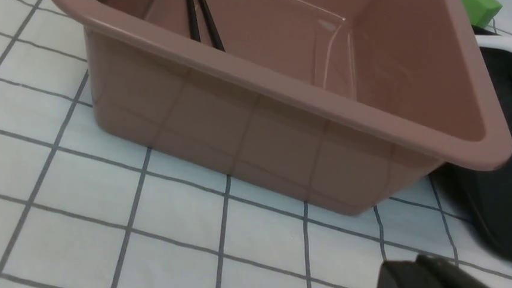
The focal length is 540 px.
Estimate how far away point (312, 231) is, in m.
0.296
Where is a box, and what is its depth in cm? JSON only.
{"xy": [274, 123], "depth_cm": 24.9}
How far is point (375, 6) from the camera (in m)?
0.447
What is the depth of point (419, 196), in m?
0.343
